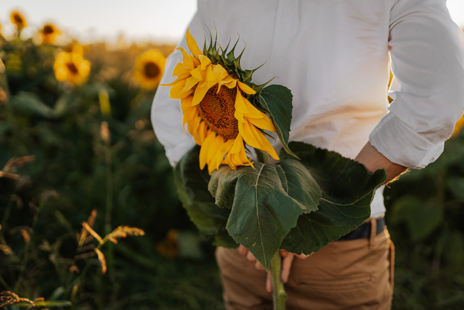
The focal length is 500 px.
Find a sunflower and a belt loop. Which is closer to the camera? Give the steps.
Sunflower: pixel (219, 107), depth ~ 86.8 cm
Belt loop: pixel (373, 231), depth ~ 112.7 cm
Comparison: 86.8 < 112.7
Answer: sunflower
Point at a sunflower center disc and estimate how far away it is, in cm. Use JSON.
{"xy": [220, 111], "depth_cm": 86.9}
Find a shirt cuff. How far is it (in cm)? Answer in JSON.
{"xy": [403, 143], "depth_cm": 90.8}
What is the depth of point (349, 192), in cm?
90.5
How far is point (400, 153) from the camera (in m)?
0.917
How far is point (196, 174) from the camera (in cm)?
105.9
